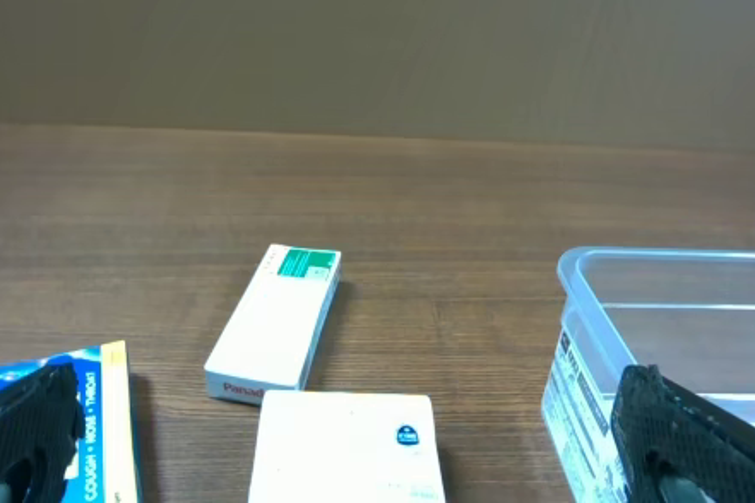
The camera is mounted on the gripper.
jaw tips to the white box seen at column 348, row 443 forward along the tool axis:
0.10 m
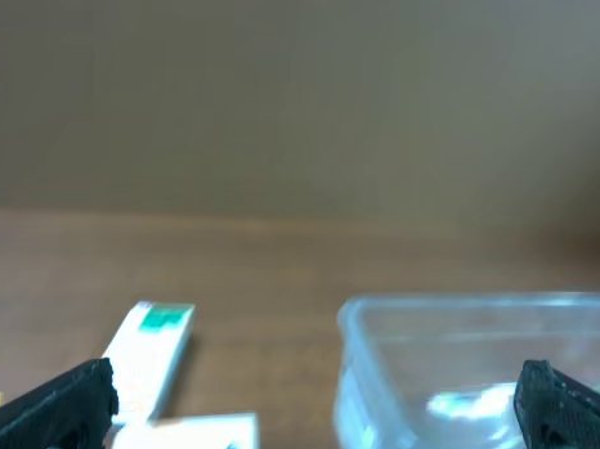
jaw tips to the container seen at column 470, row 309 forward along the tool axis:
0.19 m
